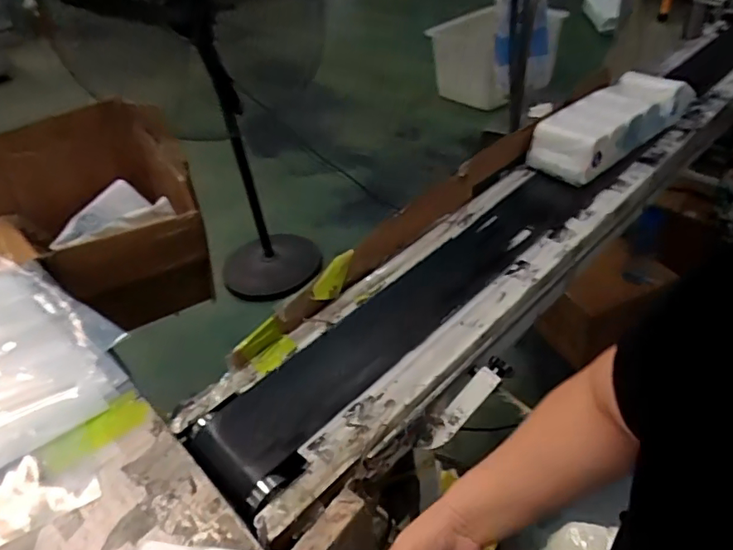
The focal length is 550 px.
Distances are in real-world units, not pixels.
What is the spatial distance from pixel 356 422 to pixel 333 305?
0.226 metres

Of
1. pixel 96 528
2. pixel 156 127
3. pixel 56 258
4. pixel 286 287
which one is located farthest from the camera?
pixel 286 287

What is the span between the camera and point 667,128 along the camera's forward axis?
123.1 centimetres

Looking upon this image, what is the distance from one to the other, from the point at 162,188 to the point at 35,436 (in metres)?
0.818

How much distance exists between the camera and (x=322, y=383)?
30.43 inches

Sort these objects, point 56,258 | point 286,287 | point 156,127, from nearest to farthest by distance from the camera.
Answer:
point 56,258 → point 156,127 → point 286,287

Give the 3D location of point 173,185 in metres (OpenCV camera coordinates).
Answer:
(-0.498, -0.230, 1.424)

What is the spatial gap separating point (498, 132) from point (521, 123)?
0.117 m

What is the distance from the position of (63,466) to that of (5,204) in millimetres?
794

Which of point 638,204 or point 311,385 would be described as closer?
point 311,385

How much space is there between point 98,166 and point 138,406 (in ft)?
2.519

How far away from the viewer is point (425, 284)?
90.7cm

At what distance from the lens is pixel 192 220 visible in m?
1.266

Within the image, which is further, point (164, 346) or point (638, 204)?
point (164, 346)

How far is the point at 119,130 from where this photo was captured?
49.57 inches

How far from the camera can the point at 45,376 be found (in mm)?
824

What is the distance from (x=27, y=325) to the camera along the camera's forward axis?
3.056ft

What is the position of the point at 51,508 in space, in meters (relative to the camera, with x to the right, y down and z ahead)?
(-0.391, 0.291, 0.687)

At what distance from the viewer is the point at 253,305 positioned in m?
2.122

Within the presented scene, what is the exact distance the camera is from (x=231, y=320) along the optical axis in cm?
202.8

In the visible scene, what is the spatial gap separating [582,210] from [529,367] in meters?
0.841

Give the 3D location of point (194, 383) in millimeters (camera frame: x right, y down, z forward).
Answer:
(-580, 368, 1856)
